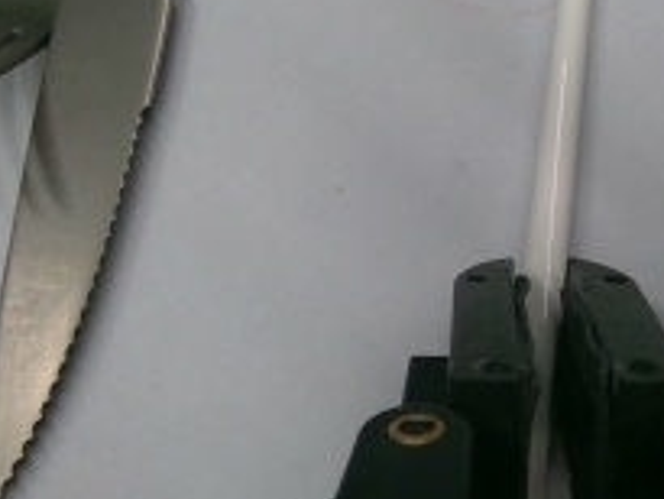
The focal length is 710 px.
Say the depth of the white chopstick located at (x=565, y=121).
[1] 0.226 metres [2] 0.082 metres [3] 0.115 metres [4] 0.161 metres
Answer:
3
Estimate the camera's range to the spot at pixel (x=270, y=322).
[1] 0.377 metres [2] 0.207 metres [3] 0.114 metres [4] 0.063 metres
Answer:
3
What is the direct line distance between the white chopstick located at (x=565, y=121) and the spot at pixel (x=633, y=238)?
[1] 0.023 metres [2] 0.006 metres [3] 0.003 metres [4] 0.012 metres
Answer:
1
